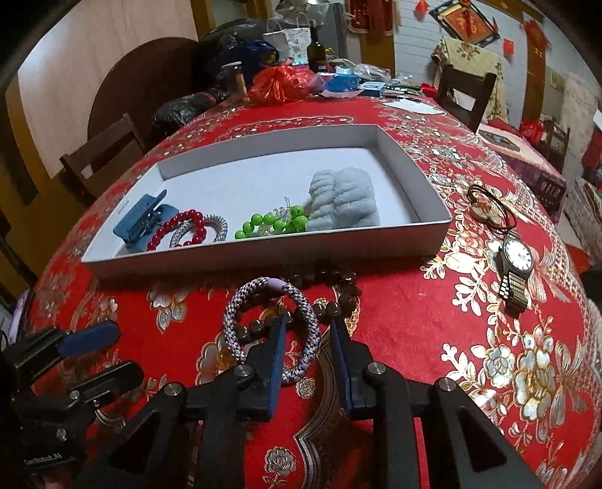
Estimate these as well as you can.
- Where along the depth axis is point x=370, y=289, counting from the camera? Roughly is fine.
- 0.14 metres
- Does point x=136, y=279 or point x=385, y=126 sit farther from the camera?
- point x=385, y=126
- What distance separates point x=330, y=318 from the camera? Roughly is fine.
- 0.13 metres
